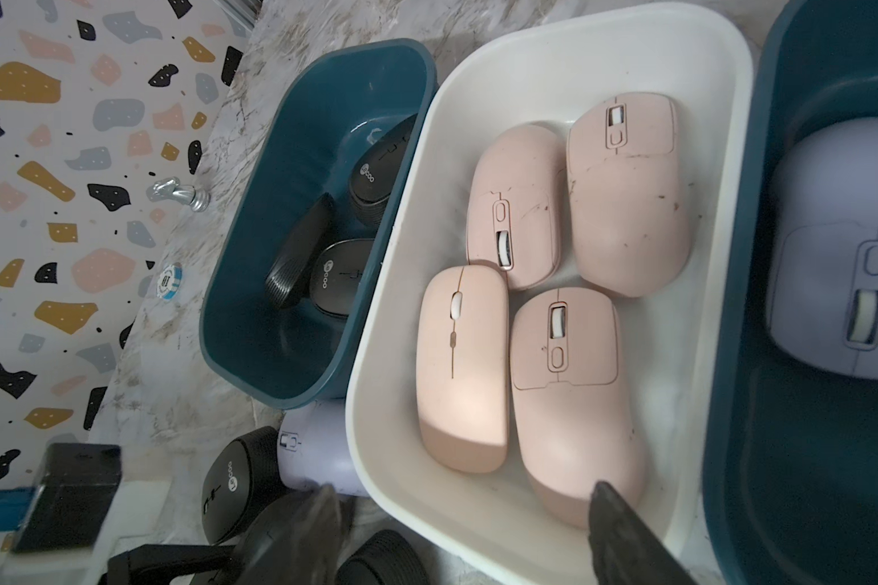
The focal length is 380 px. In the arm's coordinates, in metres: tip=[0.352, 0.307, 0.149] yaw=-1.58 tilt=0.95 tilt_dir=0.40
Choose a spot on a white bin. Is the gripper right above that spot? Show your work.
White bin: at (673, 49)
Where the gripper would land: (570, 481)
Gap right in the picture ≈ 0.074 m
Gap up in the picture ≈ 0.182 m
Picture right, in the arm's axes = (cos(yaw), sin(yaw)) = (cos(-1.58), sin(-1.58)) = (-0.009, -1.000)
Picture up, in the arm's axes = (-sin(yaw), cos(yaw)) = (1.000, -0.009)
Move = gap right · picture right + gap up · picture up = 0.074 · (-0.009, -1.000) + 0.182 · (1.000, -0.009) = (0.181, -0.076) m
Target = tip + move = (0.352, 0.307) + (0.181, -0.076) = (0.533, 0.231) m
Distance to move = √(0.181² + (-0.076)²) = 0.196 m
Lined up (within 0.02 m)? 0.196 ≥ 0.02, so no
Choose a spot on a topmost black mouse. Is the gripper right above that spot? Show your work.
Topmost black mouse: at (376, 168)
Where the gripper would land: (570, 481)
Gap right in the picture ≈ -0.126 m
Gap up in the picture ≈ 0.198 m
Picture right, in the arm's axes = (cos(yaw), sin(yaw)) = (cos(-1.58), sin(-1.58)) = (-0.009, -1.000)
Picture up, in the arm's axes = (-sin(yaw), cos(yaw)) = (1.000, -0.009)
Move = gap right · picture right + gap up · picture up = -0.126 · (-0.009, -1.000) + 0.198 · (1.000, -0.009) = (0.199, 0.124) m
Target = tip + move = (0.352, 0.307) + (0.199, 0.124) = (0.551, 0.431) m
Distance to move = √(0.199² + 0.124²) = 0.234 m
Lined up (within 0.02 m)? 0.234 ≥ 0.02, so no
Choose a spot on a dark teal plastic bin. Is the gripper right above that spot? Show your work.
Dark teal plastic bin: at (863, 482)
Where the gripper would land: (570, 481)
Gap right in the picture ≈ 0.107 m
Gap up in the picture ≈ 0.002 m
Picture right, in the arm's axes = (cos(yaw), sin(yaw)) = (cos(-1.58), sin(-1.58)) = (-0.009, -1.000)
Picture up, in the arm's axes = (-sin(yaw), cos(yaw)) = (1.000, -0.009)
Move = gap right · picture right + gap up · picture up = 0.107 · (-0.009, -1.000) + 0.002 · (1.000, -0.009) = (0.001, -0.107) m
Target = tip + move = (0.352, 0.307) + (0.001, -0.107) = (0.353, 0.200) m
Distance to move = √(0.001² + (-0.107)²) = 0.107 m
Lined up (within 0.02 m)? 0.107 ≥ 0.02, so no
